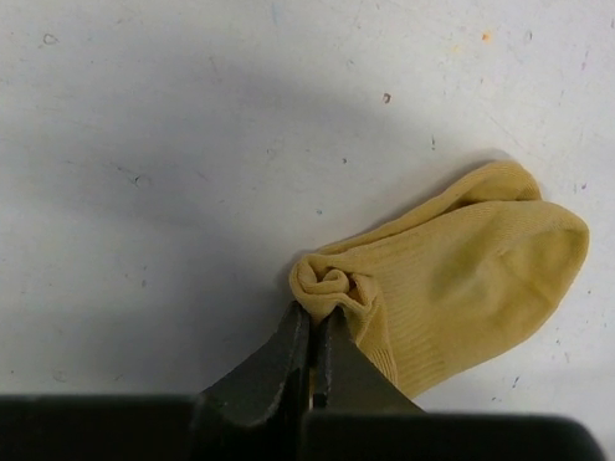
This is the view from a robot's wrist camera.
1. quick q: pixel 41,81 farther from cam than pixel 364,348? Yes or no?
No
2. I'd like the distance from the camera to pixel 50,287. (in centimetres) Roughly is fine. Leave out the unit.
12
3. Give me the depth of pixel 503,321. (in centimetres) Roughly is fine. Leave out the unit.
18
